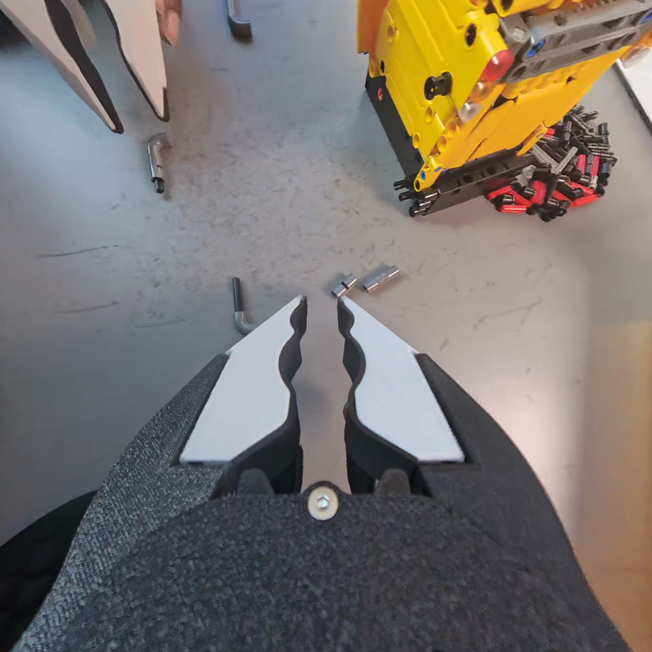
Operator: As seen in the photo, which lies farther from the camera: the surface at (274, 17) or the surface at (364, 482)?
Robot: surface at (274, 17)
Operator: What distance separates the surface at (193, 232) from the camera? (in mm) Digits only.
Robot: 175
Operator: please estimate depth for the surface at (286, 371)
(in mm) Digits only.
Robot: 95
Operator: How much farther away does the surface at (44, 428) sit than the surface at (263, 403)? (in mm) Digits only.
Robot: 78
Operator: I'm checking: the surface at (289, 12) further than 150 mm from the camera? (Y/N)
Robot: Y
